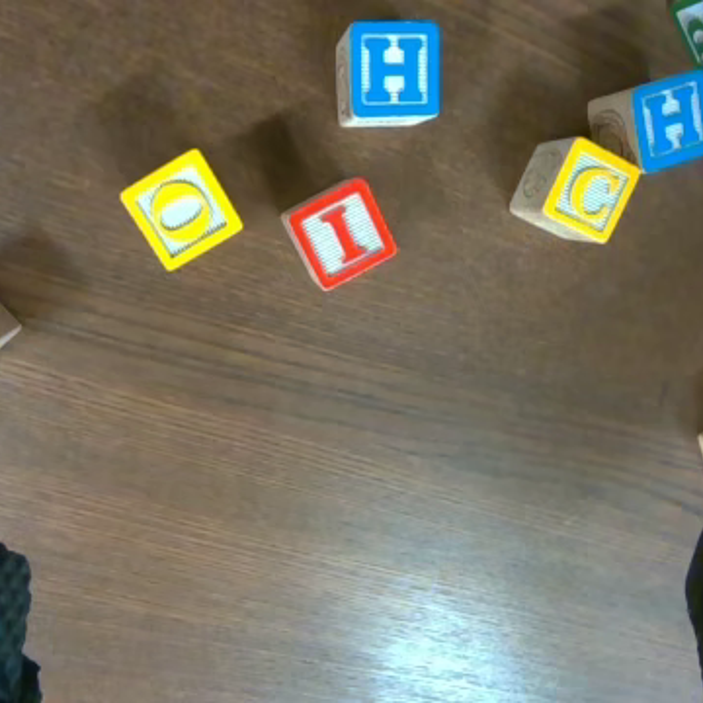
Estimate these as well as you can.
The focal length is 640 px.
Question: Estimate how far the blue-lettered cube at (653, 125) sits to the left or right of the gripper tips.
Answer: 11.5 cm right

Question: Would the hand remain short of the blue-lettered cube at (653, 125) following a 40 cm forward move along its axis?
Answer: No

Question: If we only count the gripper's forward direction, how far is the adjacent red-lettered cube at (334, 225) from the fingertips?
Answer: 14.6 cm

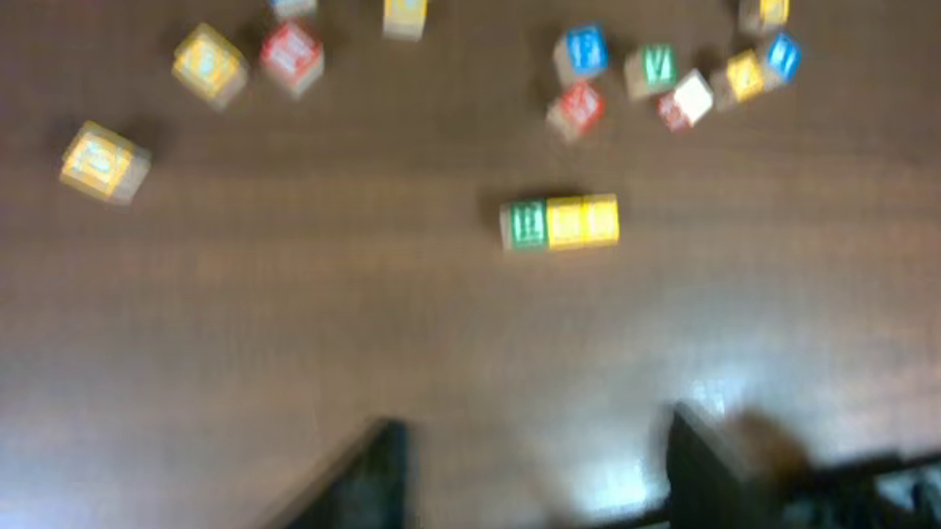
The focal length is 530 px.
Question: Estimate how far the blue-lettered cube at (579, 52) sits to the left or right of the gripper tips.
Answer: 5.0 cm right

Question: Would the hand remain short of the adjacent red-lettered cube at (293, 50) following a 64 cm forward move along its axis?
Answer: No

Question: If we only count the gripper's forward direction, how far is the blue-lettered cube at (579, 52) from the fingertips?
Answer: 38.0 cm

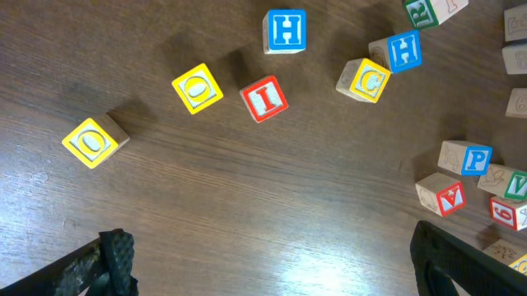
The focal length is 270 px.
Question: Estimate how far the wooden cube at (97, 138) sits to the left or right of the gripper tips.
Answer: 12.9 cm left

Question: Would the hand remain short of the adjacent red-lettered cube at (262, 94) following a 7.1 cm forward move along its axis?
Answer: Yes

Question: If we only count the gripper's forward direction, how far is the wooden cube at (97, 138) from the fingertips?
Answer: 11.9 cm

